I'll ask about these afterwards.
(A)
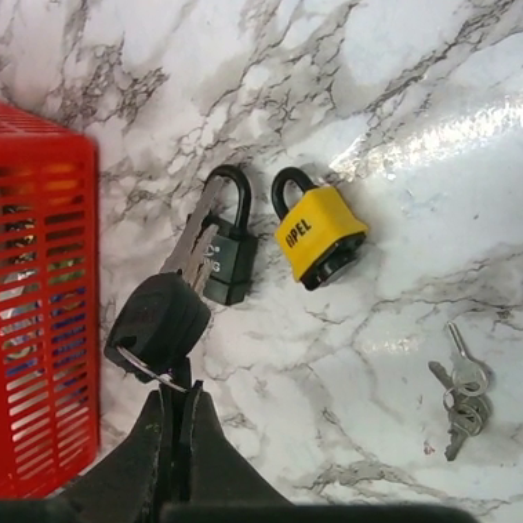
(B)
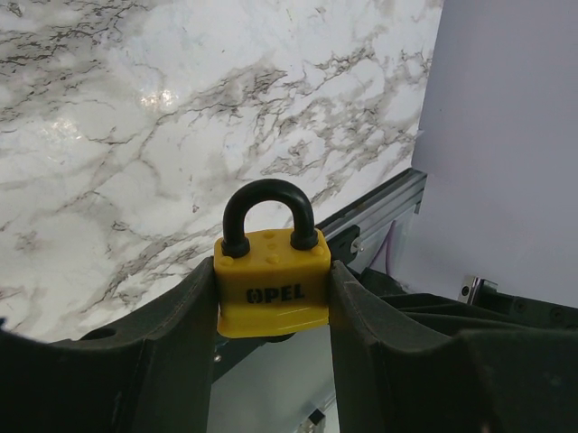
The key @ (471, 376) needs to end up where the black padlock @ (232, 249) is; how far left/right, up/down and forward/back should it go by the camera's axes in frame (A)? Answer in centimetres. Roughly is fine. 12 cm to the left, 8 cm up, 7 cm forward
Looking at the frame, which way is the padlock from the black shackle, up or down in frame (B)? Down
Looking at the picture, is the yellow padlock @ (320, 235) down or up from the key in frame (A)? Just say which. Up
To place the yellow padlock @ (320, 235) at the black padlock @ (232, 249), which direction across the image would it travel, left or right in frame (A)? Left
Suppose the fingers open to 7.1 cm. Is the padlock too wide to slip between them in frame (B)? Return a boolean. False
